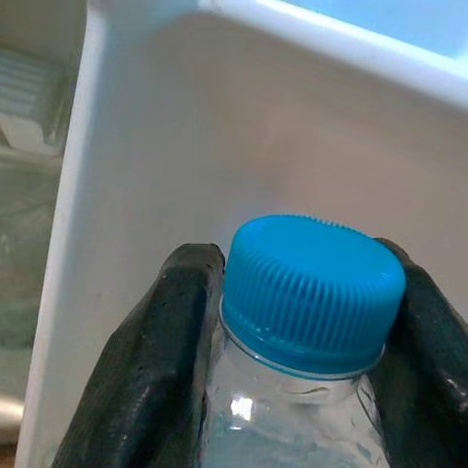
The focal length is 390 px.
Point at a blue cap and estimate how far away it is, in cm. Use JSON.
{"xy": [313, 290], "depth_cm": 6.0}
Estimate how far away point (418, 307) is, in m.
0.068
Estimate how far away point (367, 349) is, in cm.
6.4
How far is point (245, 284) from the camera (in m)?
0.065
